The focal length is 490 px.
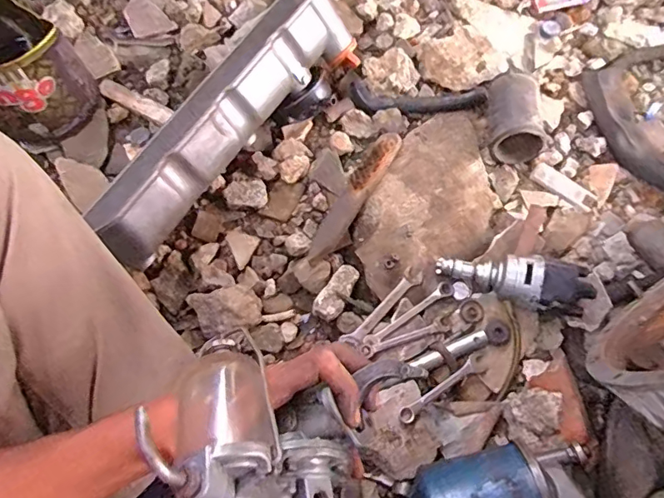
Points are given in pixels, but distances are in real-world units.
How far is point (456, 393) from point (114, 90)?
0.673 meters

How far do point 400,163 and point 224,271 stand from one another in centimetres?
30.4

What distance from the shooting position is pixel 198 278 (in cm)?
67.4

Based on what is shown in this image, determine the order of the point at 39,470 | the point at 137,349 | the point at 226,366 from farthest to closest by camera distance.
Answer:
the point at 137,349, the point at 39,470, the point at 226,366

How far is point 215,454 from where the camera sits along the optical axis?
23.9cm

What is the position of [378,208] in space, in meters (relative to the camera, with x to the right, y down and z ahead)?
(0.068, -0.059, 0.718)

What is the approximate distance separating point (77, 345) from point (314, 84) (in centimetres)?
46.6

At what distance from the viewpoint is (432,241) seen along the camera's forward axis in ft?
2.319

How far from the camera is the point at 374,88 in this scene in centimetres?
78.0

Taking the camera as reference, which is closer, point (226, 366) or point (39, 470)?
point (226, 366)

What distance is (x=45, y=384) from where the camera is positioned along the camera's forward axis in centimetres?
39.1

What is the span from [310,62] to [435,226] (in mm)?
298

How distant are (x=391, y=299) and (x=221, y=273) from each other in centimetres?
23.8

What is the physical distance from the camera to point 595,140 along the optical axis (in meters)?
0.779

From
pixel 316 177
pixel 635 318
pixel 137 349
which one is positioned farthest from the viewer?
pixel 316 177

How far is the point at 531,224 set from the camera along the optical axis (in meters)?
0.699

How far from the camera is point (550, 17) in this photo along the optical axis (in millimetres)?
852

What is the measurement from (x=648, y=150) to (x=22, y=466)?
32.94 inches

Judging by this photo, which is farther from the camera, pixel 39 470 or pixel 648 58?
pixel 648 58

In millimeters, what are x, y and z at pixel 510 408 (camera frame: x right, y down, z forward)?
(228, 204, 631)

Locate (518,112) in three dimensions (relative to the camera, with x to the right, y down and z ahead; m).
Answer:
(0.268, -0.197, 0.709)

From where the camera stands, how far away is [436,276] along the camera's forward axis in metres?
0.695

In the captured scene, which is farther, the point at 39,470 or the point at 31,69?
the point at 31,69
